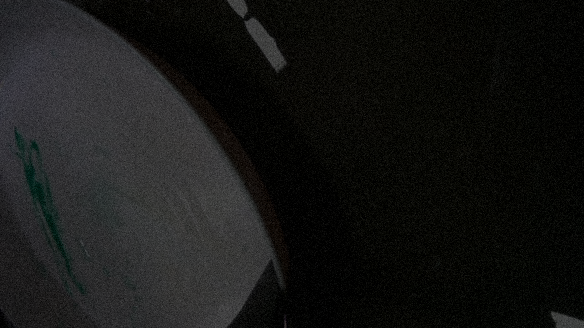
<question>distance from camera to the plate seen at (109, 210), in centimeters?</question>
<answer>I'd say 12.3cm.</answer>
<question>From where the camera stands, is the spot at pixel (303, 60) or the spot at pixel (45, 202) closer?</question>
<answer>The nearer one is the spot at pixel (303, 60).</answer>
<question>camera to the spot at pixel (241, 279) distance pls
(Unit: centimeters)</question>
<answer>Estimated at 10.7cm.</answer>
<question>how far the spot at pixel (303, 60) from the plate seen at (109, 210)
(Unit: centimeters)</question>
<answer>They're about 10.3cm apart.</answer>
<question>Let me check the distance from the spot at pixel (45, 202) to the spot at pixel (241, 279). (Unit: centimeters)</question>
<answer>Close to 10.9cm.</answer>
